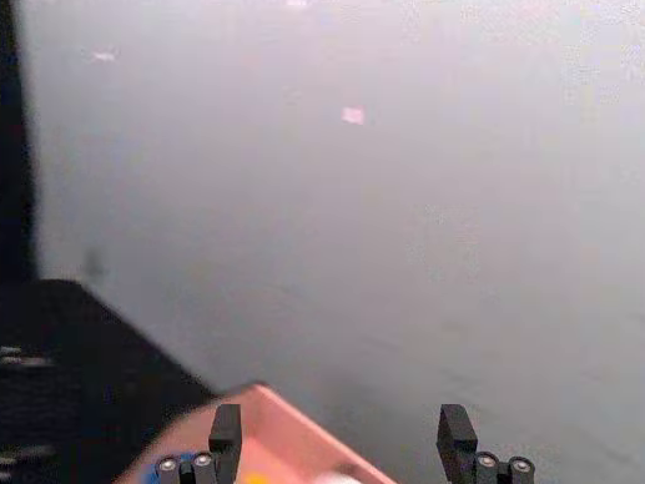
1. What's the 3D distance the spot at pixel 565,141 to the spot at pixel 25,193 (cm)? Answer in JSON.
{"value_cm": 91.2}
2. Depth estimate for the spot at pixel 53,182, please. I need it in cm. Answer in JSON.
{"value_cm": 84.8}
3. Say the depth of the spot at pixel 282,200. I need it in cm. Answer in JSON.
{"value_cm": 49.2}
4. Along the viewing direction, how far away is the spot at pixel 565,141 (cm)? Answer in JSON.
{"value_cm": 31.6}
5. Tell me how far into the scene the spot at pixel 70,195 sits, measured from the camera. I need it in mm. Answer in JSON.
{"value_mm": 811}
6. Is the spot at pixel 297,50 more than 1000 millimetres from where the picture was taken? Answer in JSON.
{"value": false}
